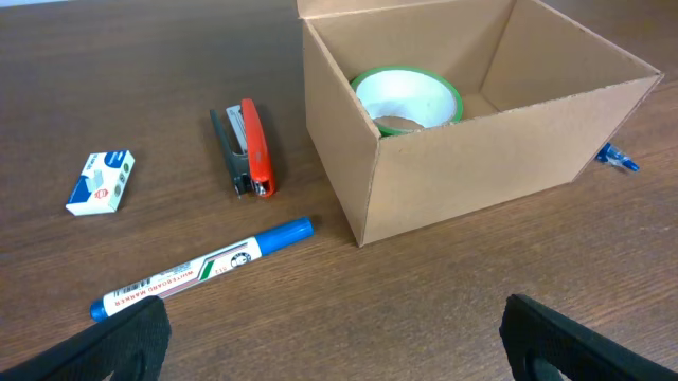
**Question:** Is the spot at pixel x=371, y=180 at less than 400 millimeters from the camera? True or false?
**Answer:** true

**Question:** Depth to the spot at pixel x=298, y=157, please. [millimetres]
**Answer:** 294 millimeters

**Question:** Is the distance from the camera to the spot at pixel x=476, y=80 greater than the distance to the spot at pixel x=166, y=209? True or false?
**Answer:** true

**Question:** What's the camera's distance to the spot at pixel x=432, y=195? [millimetres]
**Answer:** 214 millimeters

**Question:** How far off is the spot at pixel x=432, y=195 from the spot at pixel x=375, y=269? [millimetres]
**Answer:** 63 millimeters

**Question:** Estimate how far from the lens the spot at pixel x=375, y=269 is. [millimetres]
**Answer:** 232 millimeters

**Question:** Depth reading at the spot at pixel x=632, y=286? [millimetres]
**Answer:** 229 millimeters

